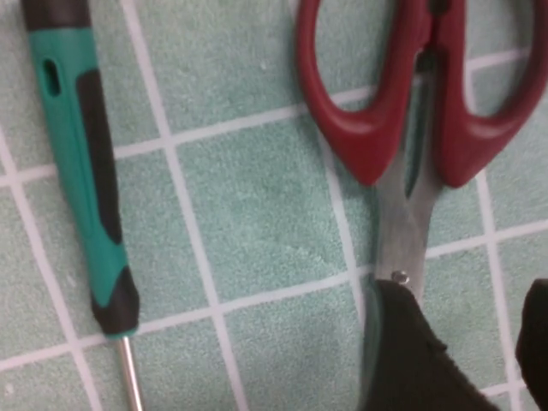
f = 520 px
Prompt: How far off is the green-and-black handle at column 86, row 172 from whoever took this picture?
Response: Roughly 138 mm

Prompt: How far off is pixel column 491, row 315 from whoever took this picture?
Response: Roughly 167 mm

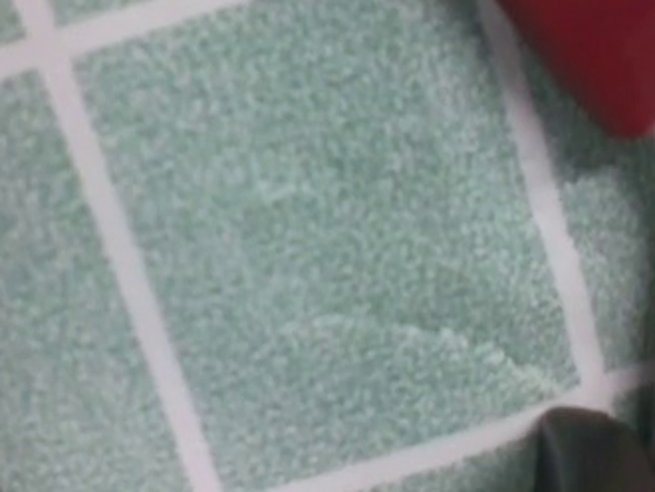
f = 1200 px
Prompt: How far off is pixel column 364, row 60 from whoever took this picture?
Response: Roughly 117 mm

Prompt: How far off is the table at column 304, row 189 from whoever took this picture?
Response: Roughly 119 mm

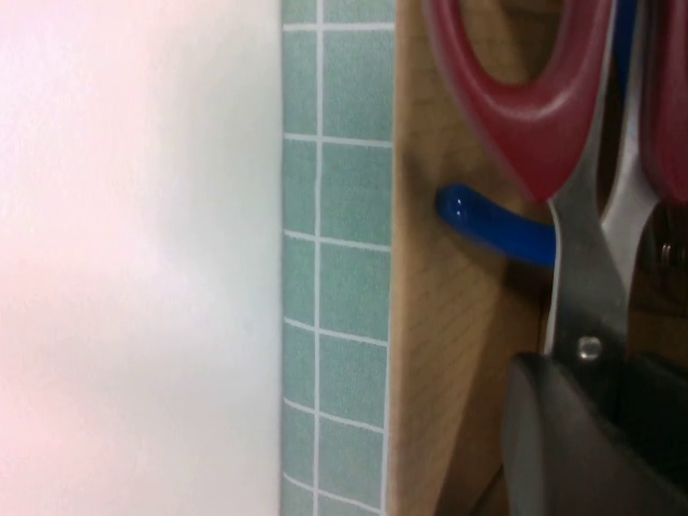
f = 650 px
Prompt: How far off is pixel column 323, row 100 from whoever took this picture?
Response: Roughly 315 mm

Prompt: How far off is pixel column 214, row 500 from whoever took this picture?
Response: Roughly 355 mm

